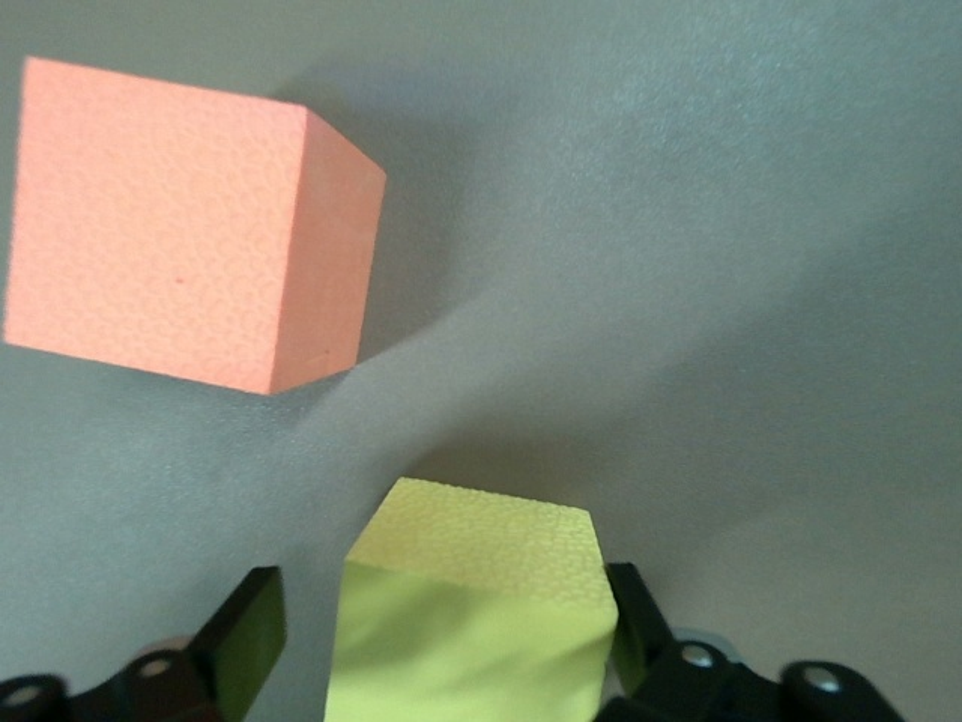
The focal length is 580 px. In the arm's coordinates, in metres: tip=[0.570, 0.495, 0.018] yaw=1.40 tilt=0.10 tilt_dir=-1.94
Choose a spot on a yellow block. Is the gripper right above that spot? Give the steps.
Yellow block: at (478, 612)
Where the gripper would land: (446, 575)
Gap right in the image: about 0.013 m
Gap up in the image: about 0.010 m, ignoring height (the point only appears below the landing spot because of the viewpoint)
Image right, in the arm's axes = (cos(yaw), sin(yaw)) = (cos(1.40), sin(1.40)) = (0.170, 0.985)
Image up, in the arm's axes = (-sin(yaw), cos(yaw)) = (-0.985, 0.170)
Move = gap right * image right + gap up * image up = 0.013 * (0.170, 0.985) + 0.010 * (-0.985, 0.170) = (-0.008, 0.015) m
Goal = tip + move = (0.570, 0.495) + (-0.008, 0.015) = (0.562, 0.510) m
Length of the move = sqrt((-0.008)^2 + 0.015^2) = 0.017 m
Lined up (within 0.02 m)? 0.017 < 0.02, so yes
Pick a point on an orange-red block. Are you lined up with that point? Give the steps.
Orange-red block: at (196, 224)
Where the gripper would land: (446, 575)
Gap right in the image: about -0.040 m
Gap up in the image: about 0.092 m
Image right, in the arm's axes = (cos(yaw), sin(yaw)) = (cos(1.40), sin(1.40)) = (0.170, 0.985)
Image up, in the arm's axes = (-sin(yaw), cos(yaw)) = (-0.985, 0.170)
Move = gap right * image right + gap up * image up = -0.040 * (0.170, 0.985) + 0.092 * (-0.985, 0.170) = (-0.097, -0.024) m
Goal = tip + move = (0.570, 0.495) + (-0.097, -0.024) = (0.473, 0.471) m
Length of the move = sqrt((-0.097)^2 + (-0.024)^2) = 0.100 m
Lined up (within 0.02 m)? 0.100 >= 0.02, so no
